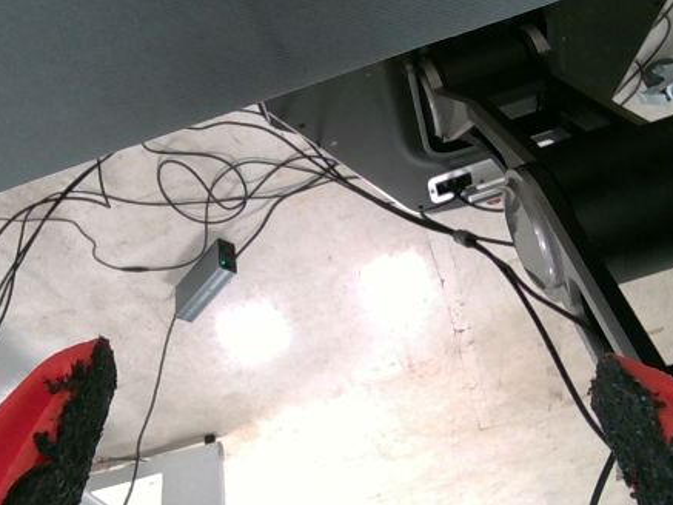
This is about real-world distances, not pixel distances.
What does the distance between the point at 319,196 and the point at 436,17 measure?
1.218 m

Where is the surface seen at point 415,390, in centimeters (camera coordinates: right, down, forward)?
(26.6, 47.1, 209.4)

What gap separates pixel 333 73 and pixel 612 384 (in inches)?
5.32

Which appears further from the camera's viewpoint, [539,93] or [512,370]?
[512,370]

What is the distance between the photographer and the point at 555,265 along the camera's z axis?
0.491 meters

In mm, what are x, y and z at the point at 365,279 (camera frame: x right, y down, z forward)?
(77, 72, 1646)

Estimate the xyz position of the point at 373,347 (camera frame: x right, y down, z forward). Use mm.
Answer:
(111, 291, 1873)

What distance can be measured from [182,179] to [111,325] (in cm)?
53.4

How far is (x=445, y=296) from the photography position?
5.775 ft

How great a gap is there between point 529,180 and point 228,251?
3.311 ft

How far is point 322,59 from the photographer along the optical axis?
7.57 inches

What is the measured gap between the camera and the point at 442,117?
0.848 m

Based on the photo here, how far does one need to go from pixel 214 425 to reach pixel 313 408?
0.342 meters

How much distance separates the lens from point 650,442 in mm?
86

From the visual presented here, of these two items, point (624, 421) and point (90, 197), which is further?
point (90, 197)

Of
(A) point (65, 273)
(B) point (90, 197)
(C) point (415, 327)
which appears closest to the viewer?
(B) point (90, 197)

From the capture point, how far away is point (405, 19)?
0.618 ft

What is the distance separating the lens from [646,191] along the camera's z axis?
475 mm

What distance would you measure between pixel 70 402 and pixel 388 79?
0.813 meters

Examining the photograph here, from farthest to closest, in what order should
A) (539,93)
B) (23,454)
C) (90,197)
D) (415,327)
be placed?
(415,327) > (90,197) > (539,93) > (23,454)

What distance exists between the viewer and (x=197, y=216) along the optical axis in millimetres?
1382

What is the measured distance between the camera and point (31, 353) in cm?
161.8
